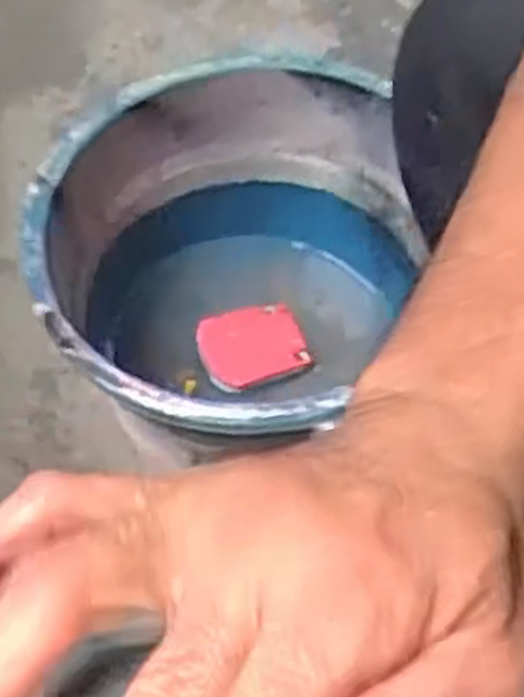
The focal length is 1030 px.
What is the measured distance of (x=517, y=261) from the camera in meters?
0.302

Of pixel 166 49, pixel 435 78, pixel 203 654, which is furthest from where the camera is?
pixel 166 49

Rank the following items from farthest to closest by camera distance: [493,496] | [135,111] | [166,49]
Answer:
[166,49], [135,111], [493,496]

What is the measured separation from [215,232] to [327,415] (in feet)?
0.807

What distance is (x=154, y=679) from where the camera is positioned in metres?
0.211

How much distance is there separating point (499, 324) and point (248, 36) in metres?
0.811

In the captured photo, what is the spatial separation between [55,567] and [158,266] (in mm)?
535

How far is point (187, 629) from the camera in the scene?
8.51 inches

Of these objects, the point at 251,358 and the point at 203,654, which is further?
the point at 251,358

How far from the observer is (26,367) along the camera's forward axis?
82.9 centimetres

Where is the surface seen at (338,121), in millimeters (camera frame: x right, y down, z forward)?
(50, -147, 701)

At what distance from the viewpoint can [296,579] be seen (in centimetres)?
21.9

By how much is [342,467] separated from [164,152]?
48.7 cm

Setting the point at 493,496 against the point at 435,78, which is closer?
the point at 493,496

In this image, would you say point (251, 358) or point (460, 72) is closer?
point (460, 72)

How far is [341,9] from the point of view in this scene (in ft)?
3.518

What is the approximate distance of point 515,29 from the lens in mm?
441

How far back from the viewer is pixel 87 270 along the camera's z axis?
71.4 cm

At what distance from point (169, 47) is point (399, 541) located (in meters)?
0.868

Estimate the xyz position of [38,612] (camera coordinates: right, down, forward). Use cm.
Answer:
(-4.7, 5.6, 21.2)

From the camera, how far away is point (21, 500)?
25.0 centimetres

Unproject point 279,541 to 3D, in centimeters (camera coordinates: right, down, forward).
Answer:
(0.4, 4.3, 22.5)

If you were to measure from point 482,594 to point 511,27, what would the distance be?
0.285m
